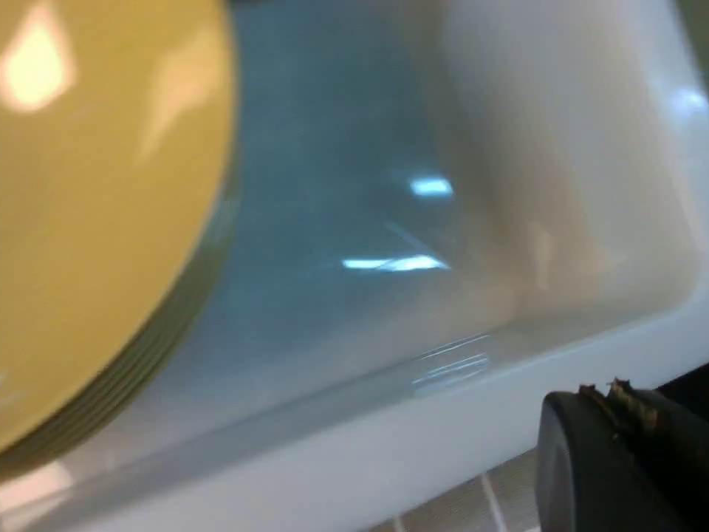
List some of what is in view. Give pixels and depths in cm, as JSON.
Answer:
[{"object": "stacked bowls", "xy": [20, 222], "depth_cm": 26.0}]

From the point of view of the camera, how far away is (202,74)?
0.232 meters

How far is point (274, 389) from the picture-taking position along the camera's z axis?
34.4 centimetres

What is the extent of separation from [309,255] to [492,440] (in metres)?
0.178

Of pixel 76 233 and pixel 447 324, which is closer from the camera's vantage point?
pixel 76 233

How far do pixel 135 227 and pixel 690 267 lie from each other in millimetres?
191

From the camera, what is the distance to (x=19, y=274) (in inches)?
9.92

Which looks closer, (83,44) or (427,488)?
(427,488)

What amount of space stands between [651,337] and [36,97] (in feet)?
0.796

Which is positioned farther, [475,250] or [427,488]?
[475,250]

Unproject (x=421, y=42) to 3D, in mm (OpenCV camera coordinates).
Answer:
(39, -130, 391)

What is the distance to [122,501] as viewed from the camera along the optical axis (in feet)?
0.671

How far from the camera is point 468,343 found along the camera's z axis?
0.349 metres

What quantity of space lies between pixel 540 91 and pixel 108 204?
184mm

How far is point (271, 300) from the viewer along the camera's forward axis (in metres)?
0.354

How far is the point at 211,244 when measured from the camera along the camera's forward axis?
0.238 metres

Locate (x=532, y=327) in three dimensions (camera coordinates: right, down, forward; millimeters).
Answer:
(86, 30, 321)

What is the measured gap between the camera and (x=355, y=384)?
335 millimetres
